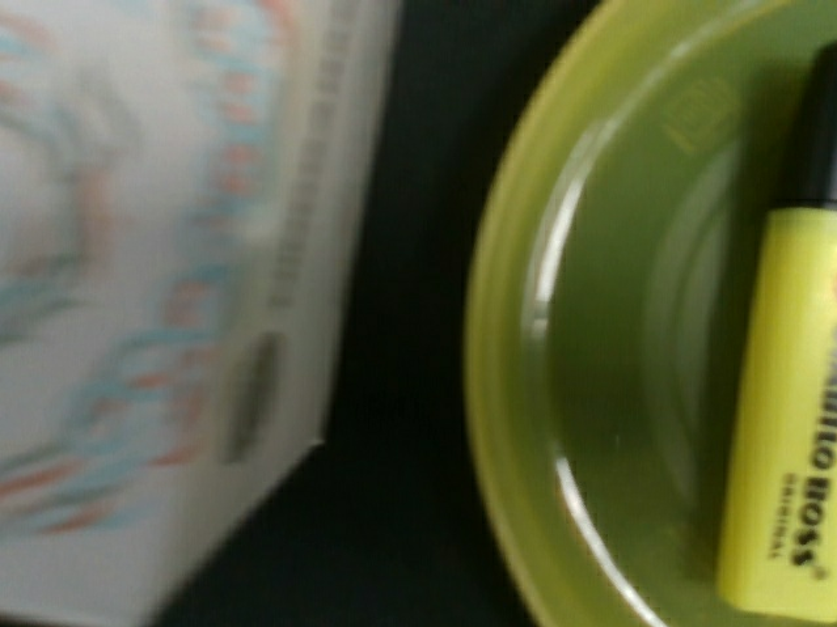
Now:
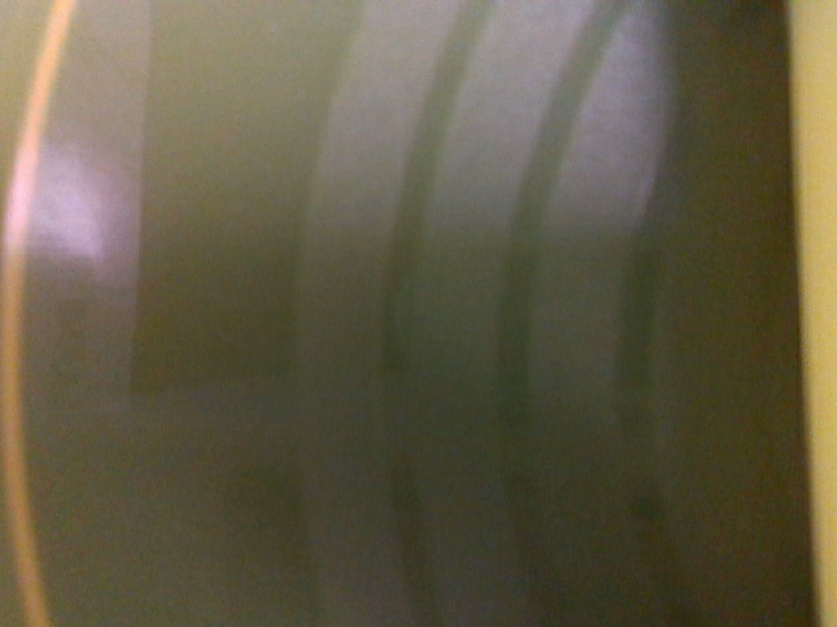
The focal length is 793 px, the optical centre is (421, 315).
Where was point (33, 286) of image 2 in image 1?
[528, 214]
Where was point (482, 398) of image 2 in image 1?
[654, 276]
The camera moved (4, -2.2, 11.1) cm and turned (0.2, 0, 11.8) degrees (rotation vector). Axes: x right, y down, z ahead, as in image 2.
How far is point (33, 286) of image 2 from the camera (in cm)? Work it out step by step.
In image 1: (528, 214)
Lens distortion: small
Corrected for the turn = (528, 214) rotated by (-0.2, 0, -11.8) degrees = (505, 197)
Shift in x = 505 − 33 = 472 px
Pixels from centre = 505 − 421 = 84 px
Depth = (focal length × move right − pixels from centre × move ahead) ÷ shift = (793 × 4 − 84 × 11.1) ÷ 472 = (3172 − 932.4) ÷ 472 = 2239.6 ÷ 472 = 4.7 cm
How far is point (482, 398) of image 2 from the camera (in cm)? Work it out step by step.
In image 1: (654, 276)
Lens distortion: small
Corrected for the turn = (654, 276) rotated by (-0.2, 0, -11.8) degrees = (641, 232)
Shift in y = 232 − 398 = -166 px
Pixels from centre = 232 − 315 = -83 px
Depth = (focal length × move down − pixels from centre × move ahead) ÷ shift = (793 × (-2.2) − (-83) × 11.1) ÷ (-166) = (-1744.6 − (-921.3)) ÷ (-166) = -823.3 ÷ (-166) = 5.0 cm
